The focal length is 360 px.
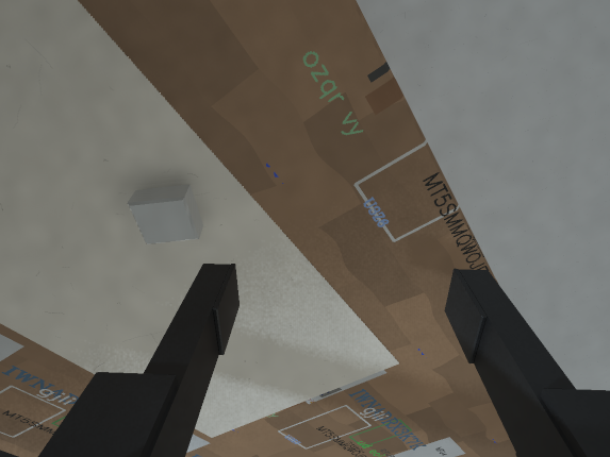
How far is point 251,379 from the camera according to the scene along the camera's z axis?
1.133 ft

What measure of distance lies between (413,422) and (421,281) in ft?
0.74

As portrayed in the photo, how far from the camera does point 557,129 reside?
89.7 cm

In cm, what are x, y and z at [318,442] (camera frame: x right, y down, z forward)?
(1.6, 25.3, 43.0)

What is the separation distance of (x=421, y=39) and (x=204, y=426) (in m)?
0.81

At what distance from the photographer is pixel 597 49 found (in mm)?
790

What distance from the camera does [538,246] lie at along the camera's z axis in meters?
1.12

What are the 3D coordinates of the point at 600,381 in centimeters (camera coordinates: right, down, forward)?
(131.7, 67.7, 161.6)

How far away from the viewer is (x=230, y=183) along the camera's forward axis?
0.22 m

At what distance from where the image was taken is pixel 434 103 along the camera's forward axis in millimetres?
844

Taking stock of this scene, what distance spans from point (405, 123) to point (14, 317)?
32.0 cm

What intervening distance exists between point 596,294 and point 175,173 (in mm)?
1555

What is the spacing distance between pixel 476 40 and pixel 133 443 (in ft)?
3.02

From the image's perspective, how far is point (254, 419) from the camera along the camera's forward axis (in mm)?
389

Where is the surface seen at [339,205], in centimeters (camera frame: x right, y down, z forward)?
(2.2, -1.5, 23.4)

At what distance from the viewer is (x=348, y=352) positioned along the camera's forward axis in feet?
1.07

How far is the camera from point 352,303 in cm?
29.0
